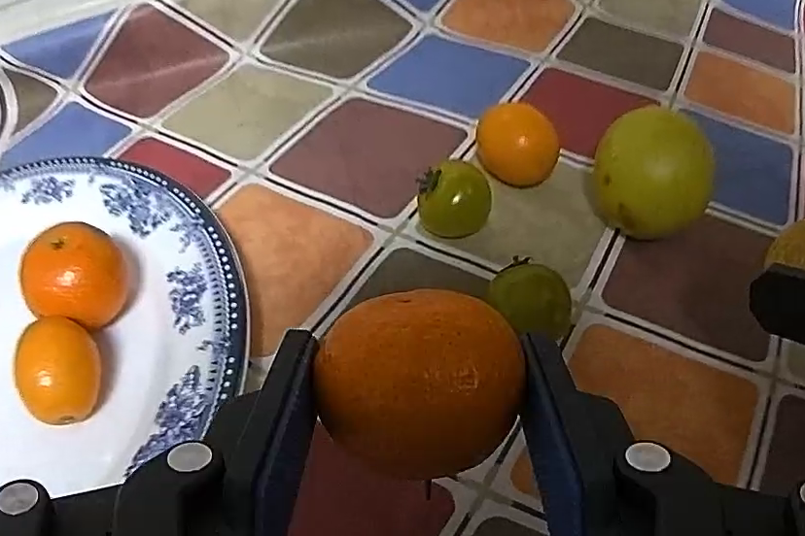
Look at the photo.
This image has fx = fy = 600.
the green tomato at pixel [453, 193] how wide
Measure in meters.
~0.027 meters
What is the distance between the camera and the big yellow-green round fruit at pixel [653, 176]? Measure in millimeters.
~201 millimeters
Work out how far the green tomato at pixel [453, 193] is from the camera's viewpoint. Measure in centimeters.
~21.7 centimeters
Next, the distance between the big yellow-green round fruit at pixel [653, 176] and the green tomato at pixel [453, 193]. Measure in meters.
~0.073 meters
